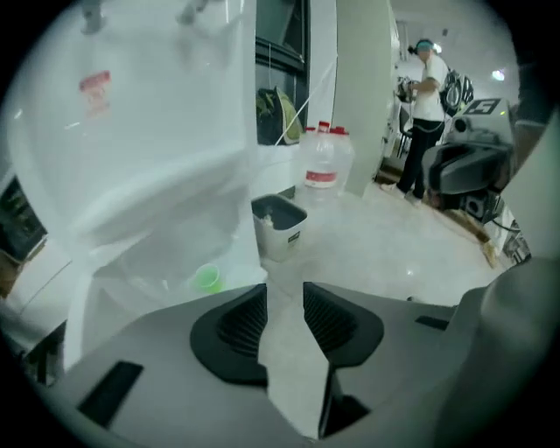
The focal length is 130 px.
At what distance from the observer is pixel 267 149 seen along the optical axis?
637 millimetres

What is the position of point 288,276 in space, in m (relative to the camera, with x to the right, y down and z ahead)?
(0.029, 0.216, 0.502)

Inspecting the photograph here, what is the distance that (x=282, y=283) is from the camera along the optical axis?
0.483 metres

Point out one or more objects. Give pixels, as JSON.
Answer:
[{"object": "large water bottle", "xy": [325, 163]}]

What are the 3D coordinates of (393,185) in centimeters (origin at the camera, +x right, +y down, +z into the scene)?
(123.3, -40.4, 117.1)

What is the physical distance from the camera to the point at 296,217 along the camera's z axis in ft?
1.736

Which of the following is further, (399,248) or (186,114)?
(399,248)

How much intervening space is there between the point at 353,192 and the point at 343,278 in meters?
0.845

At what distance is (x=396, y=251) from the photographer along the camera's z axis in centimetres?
57.7

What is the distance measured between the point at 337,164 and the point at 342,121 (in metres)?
0.500

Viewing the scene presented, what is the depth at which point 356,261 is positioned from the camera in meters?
0.549

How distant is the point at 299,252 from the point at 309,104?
4.049 feet

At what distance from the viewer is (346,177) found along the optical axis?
0.981 meters

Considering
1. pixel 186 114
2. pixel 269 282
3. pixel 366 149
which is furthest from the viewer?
pixel 366 149

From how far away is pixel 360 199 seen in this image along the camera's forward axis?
99.3 centimetres

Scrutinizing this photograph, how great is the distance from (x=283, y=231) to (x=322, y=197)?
1.610ft

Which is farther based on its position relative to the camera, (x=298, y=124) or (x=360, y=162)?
(x=360, y=162)

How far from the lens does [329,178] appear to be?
714mm
